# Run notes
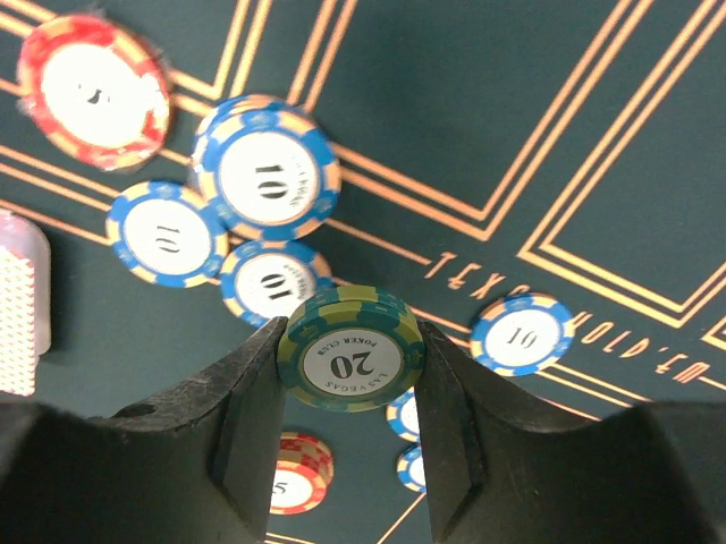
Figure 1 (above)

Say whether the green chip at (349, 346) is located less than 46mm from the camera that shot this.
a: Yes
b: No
b

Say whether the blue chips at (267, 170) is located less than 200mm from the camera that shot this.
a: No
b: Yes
b

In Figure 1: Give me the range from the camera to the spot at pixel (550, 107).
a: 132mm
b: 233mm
a

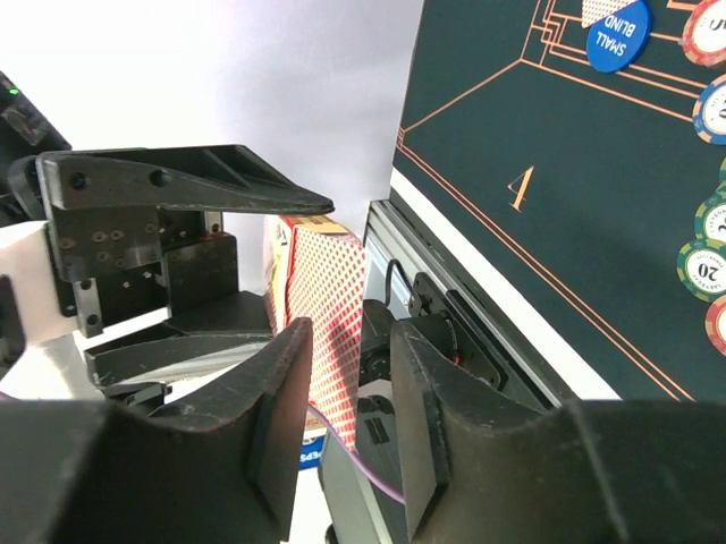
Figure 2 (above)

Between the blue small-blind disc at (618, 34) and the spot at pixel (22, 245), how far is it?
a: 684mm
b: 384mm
b

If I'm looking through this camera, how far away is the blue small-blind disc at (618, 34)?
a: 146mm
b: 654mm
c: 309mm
c

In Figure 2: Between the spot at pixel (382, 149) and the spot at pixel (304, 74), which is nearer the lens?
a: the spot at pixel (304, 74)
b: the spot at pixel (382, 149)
a

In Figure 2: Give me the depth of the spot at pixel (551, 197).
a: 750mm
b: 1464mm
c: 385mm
c

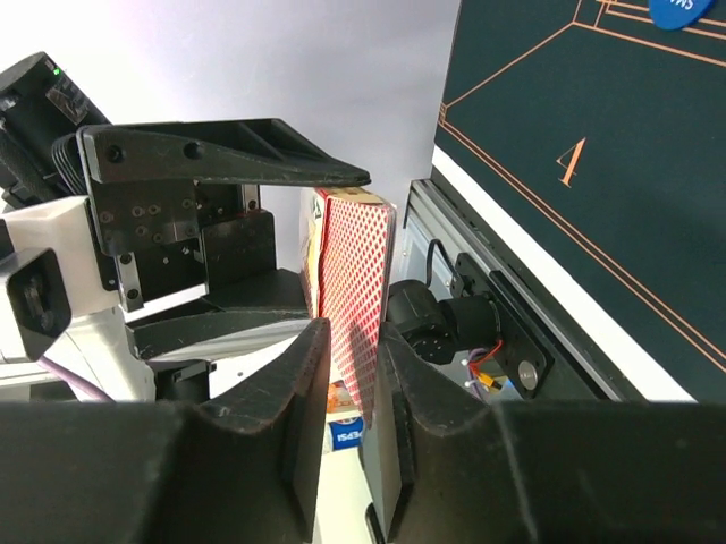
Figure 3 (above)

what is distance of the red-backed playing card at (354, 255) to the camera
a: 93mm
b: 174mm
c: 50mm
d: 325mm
b

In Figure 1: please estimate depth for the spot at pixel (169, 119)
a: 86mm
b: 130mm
b

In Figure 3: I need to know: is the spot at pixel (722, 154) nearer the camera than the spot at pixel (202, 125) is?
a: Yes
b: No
b

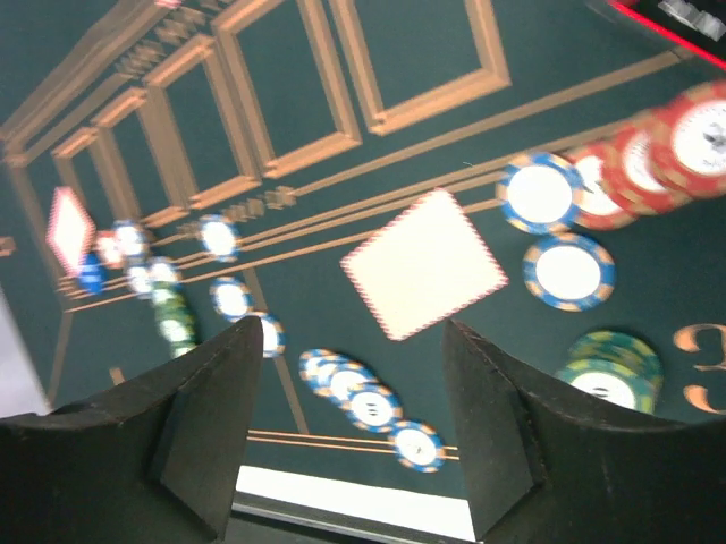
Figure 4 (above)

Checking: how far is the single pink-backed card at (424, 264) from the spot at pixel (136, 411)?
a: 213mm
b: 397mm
a

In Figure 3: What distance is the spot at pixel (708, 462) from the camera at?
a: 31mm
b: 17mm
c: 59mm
a

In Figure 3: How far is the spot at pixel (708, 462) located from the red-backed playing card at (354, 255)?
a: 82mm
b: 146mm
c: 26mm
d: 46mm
b

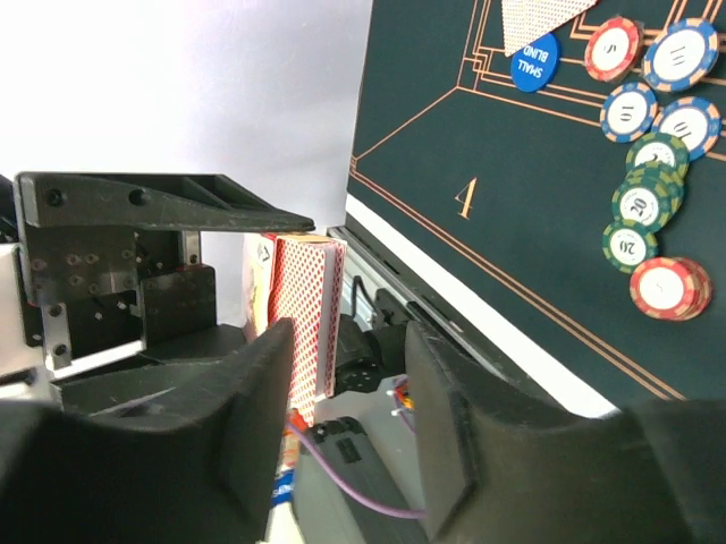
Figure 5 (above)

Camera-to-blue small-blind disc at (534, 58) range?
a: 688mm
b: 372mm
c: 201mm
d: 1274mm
b

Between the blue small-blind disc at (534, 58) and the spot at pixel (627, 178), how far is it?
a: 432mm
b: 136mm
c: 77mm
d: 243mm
b

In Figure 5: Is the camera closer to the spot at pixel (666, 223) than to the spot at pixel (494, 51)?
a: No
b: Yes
b

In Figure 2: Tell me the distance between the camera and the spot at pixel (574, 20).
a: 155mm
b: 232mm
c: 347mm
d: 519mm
c

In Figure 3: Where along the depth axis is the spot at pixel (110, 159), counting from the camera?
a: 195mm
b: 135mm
a

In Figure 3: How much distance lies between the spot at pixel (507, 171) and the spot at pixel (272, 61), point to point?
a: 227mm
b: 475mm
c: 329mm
c

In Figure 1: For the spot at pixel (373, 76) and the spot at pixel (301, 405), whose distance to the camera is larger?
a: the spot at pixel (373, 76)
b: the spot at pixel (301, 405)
b

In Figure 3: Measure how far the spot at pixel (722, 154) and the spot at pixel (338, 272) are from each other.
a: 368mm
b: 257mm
b

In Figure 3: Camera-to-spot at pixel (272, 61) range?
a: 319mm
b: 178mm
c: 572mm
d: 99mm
c

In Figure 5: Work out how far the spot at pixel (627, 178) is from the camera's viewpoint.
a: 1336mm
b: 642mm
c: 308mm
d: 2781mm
c

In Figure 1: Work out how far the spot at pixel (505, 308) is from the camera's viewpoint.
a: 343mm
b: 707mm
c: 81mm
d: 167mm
d

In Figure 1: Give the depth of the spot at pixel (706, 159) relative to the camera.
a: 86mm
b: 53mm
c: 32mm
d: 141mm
d

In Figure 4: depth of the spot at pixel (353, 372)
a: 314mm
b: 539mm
a

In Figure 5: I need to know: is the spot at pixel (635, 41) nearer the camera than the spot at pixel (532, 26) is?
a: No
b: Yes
b

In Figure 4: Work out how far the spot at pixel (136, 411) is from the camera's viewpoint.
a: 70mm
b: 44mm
a

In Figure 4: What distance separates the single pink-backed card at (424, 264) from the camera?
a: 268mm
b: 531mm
a

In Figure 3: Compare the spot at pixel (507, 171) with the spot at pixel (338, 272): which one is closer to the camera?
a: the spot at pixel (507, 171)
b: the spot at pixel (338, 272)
b

